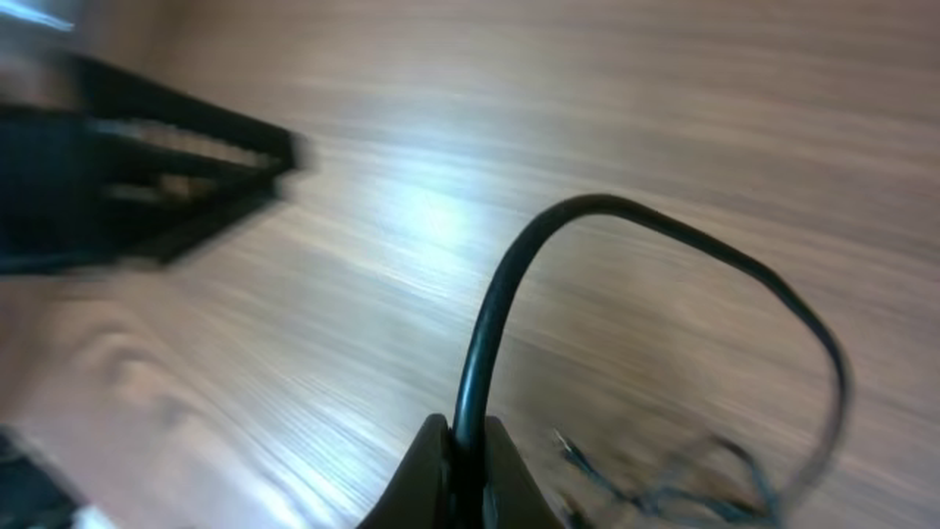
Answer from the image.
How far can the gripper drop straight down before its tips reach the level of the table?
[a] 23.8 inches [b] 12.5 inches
b
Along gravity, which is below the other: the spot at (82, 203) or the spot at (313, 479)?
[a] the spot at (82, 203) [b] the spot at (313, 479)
b
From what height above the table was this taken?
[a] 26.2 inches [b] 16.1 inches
b
